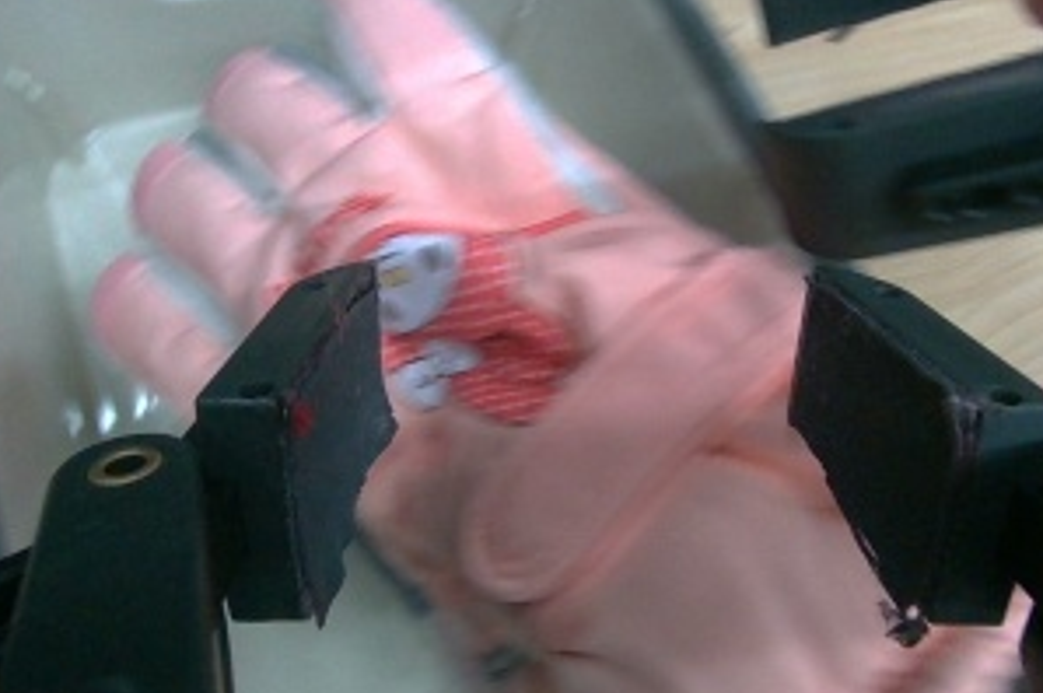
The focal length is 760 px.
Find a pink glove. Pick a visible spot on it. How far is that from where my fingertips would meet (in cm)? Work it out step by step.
Where the fingertips would meet: pixel (586, 348), depth ≈ 11.4 cm
Pink glove: pixel (596, 498), depth ≈ 12.8 cm
Forward = object depth - fingertip depth = 12.8 - 11.4 = 1.4 cm
Right of the fingertips ≈ 0.3 cm
Down from the fingertips ≈ 2.6 cm
Distance = sqrt(forward^2 + right^2 + down^2) = sqrt(1.4^2 + 0.3^2 + 2.6^2) = 3.0 cm
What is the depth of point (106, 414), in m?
0.211
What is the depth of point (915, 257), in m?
0.315
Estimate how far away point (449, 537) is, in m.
0.138
